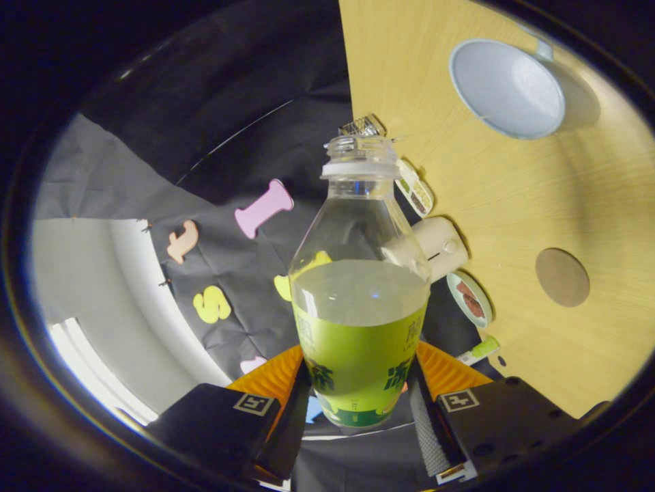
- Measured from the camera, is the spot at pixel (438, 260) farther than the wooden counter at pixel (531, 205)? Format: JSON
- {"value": true}
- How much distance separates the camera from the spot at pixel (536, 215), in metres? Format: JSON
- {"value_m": 0.214}
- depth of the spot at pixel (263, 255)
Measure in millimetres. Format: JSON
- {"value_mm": 902}
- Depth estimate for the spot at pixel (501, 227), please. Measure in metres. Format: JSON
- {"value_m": 0.343}
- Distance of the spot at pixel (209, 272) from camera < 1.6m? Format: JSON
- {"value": true}
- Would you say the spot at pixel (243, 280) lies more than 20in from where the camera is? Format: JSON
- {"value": true}
